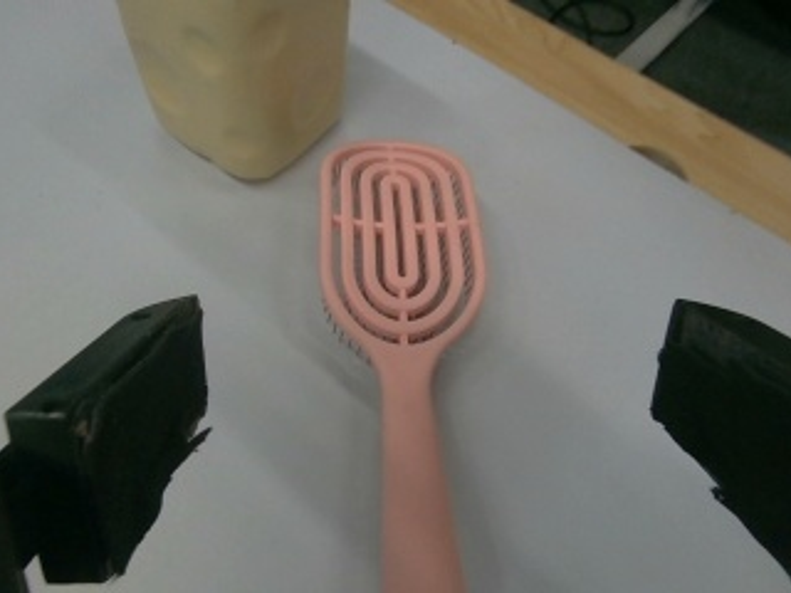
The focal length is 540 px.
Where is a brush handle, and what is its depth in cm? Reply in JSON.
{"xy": [421, 552], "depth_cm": 18.0}
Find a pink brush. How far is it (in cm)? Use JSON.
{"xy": [404, 258], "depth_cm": 23.5}
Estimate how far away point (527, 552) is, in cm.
21.1
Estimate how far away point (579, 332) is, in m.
0.260
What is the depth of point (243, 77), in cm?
21.8
